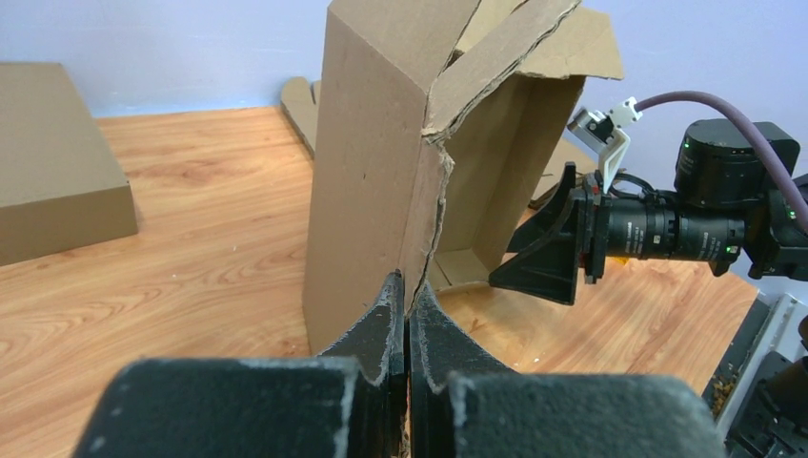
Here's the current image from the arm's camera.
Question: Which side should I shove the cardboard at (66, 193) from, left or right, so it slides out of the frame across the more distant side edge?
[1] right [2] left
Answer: [2]

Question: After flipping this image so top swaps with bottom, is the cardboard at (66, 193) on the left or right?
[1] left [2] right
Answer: [1]

